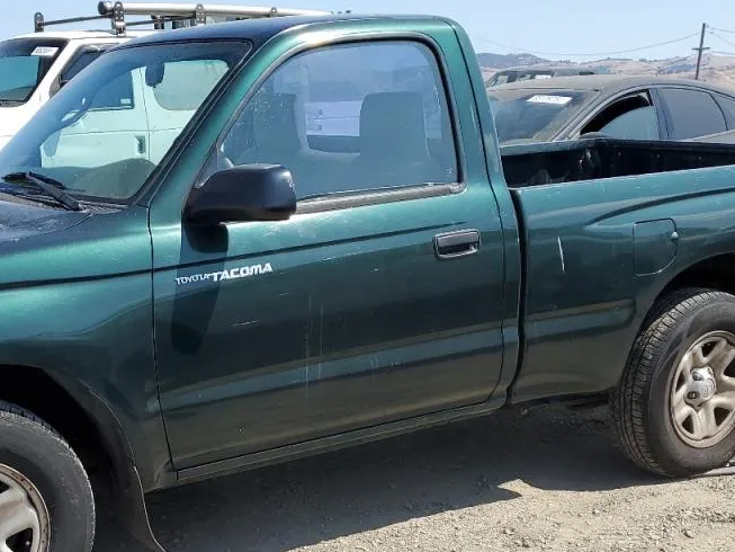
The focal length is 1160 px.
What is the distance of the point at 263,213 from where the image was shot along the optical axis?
3610 mm

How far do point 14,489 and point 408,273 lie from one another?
1.55 m

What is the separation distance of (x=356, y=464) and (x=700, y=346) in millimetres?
1553

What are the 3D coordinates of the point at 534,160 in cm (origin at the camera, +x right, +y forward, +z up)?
(90, 659, 63)

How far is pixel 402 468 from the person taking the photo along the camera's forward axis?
5213 millimetres

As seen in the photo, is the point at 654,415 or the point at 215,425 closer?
the point at 215,425

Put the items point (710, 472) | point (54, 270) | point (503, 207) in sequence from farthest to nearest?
point (710, 472) > point (503, 207) > point (54, 270)

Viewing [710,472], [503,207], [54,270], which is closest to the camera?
[54,270]

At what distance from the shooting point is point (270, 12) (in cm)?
1281

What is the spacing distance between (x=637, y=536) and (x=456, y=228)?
1.39 m

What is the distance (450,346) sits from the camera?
429 centimetres

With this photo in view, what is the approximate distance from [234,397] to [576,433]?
2.54m

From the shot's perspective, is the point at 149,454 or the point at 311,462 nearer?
the point at 149,454

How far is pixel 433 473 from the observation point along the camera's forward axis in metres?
5.16

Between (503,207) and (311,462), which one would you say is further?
(311,462)

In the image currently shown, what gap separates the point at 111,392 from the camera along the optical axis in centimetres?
354

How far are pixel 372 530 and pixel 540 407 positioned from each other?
4.38 ft

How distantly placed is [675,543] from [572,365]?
0.77 metres

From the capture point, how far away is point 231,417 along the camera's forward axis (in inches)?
150

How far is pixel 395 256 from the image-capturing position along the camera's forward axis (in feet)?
13.4

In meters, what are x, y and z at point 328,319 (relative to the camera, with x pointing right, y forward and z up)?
(-0.13, 3.95, -0.15)

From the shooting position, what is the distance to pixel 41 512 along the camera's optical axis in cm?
342

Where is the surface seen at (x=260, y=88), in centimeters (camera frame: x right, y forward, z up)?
(-37, 398, 64)
